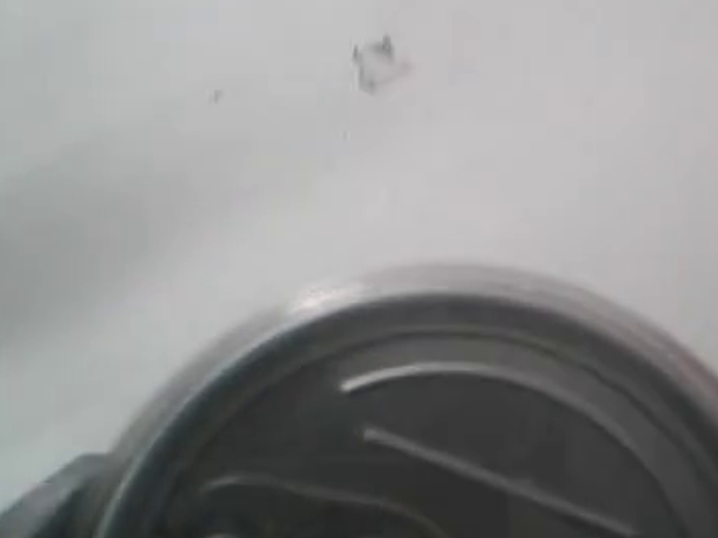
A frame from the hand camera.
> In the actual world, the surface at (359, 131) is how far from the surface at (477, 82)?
55 millimeters
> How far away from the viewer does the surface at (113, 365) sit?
404 millimeters
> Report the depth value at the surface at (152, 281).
416 millimeters
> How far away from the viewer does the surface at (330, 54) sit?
445 millimeters
